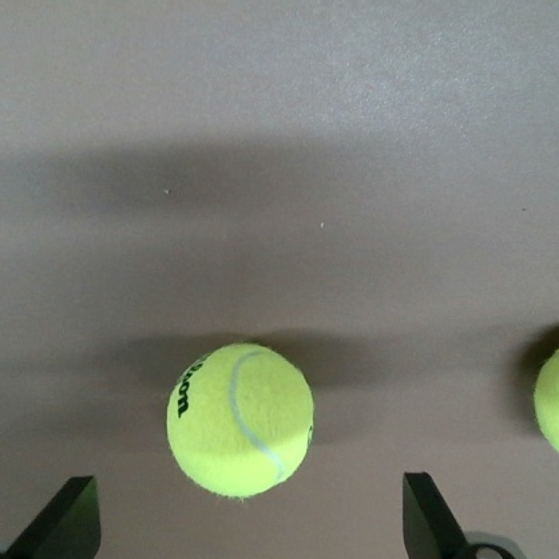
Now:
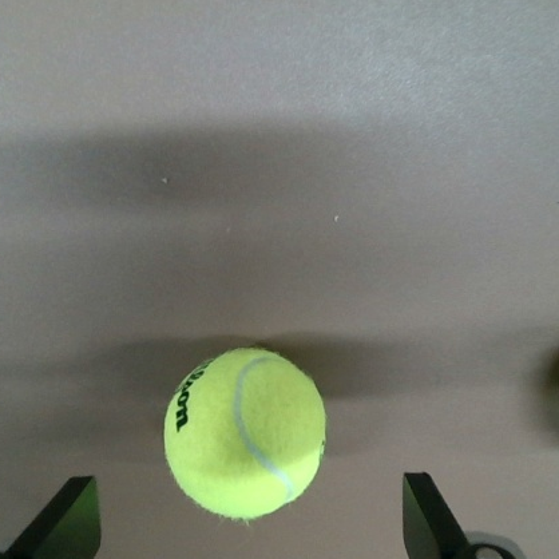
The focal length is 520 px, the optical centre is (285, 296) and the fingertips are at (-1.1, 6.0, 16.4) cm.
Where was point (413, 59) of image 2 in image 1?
[389, 82]
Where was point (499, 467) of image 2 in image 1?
[475, 452]
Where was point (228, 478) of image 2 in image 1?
[224, 458]
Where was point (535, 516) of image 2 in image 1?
[509, 499]
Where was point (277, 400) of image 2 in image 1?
[268, 389]
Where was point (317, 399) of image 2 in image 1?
[305, 388]
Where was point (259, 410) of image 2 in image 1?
[252, 397]
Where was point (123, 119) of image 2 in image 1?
[129, 137]
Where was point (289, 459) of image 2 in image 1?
[279, 441]
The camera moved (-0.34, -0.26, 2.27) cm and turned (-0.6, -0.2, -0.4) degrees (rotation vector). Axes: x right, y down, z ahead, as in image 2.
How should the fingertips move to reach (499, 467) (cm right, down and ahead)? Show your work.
In image 1: (475, 452)
Lens distortion: small
With the camera's turn undone = (475, 452) rotated by (0.6, 0.2, 0.4) degrees = (475, 448)
Shift in x = 475 − 499 = -24 px
Pixels from centre = 475 − 285 = 190 px
Depth = (focal length × move right − pixels from centre × move ahead) / shift = (520 × (-0.34) − 190 × 2.27) / (-24) = (-176.8 − 431.3) / (-24) = -608.1 / (-24) = 25.3 cm
Right of the camera = (x − centre x) × depth / focal length = (499 − 285) × 25.3 / 520 = 10.4 cm
Down from the camera = (y − centre y) × depth / focal length = (467 − 296) × 25.3 / 520 = 8.3 cm
From the fingertips = (right, down, depth) − fingertips = (10.4, 8.3, 25.3) − (-1.1, 6.0, 16.4) = (11.5, 2.3, 8.9) cm
Between the fingers? no
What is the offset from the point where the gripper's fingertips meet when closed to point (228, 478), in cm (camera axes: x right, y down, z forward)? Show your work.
In image 1: (224, 458)
Lens distortion: small
With the camera's turn undone = (224, 458) rotated by (0.6, 0.2, 0.4) degrees = (225, 452)
Shift in y = 452 − 478 = -26 px
Pixels from centre = 452 − 296 = 156 px
Depth = (focal length × move down − pixels from centre × move ahead) / shift = (520 × (-0.26) − 156 × 2.27) / (-26) = (-135.2 − 354.12) / (-26) = -489.32 / (-26) = 18.8 cm
Right of the camera = (x − centre x) × depth / focal length = (228 − 285) × 18.8 / 520 = -2.1 cm
Down from the camera = (y − centre y) × depth / focal length = (478 − 296) × 18.8 / 520 = 6.6 cm
From the fingertips = (right, down, depth) − fingertips = (-2.1, 6.6, 18.8) − (-1.1, 6.0, 16.4) = (-1.0, 0.6, 2.4) cm
Between the fingers? no
